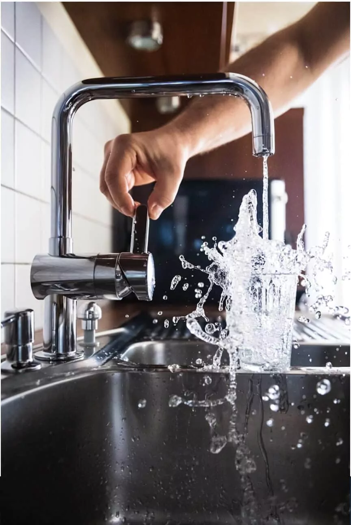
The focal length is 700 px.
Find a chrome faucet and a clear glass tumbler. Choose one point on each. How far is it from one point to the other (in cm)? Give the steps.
Chrome faucet: pixel (136, 264), depth ≈ 68.2 cm
Clear glass tumbler: pixel (264, 321), depth ≈ 74.5 cm
Gap across the image ≈ 14.6 cm
Depth gap = 74.5 − 68.2 = 6.3 cm
Straight-line distance = √(gap across the image² + depth gap²) = √(14.6² + 6.3²) = 15.9 cm
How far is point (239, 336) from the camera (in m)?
0.757
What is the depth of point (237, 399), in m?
0.693
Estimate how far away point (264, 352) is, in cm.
73.6
